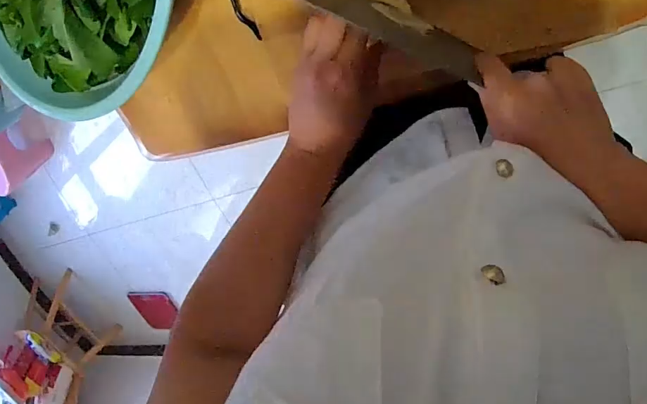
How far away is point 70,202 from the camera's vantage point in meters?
2.69

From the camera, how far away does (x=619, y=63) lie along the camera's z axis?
106.8cm

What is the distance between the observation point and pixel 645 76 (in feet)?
3.43

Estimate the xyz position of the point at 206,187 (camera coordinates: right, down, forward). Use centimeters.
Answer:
(-41.9, -4.1, 150.6)

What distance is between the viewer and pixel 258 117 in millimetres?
508

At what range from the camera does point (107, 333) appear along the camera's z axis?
81.56 inches

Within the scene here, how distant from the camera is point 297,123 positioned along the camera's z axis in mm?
360

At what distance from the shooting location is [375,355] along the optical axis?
6.37 inches

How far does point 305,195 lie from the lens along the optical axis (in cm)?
36.3

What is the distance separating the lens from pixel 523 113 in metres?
0.24
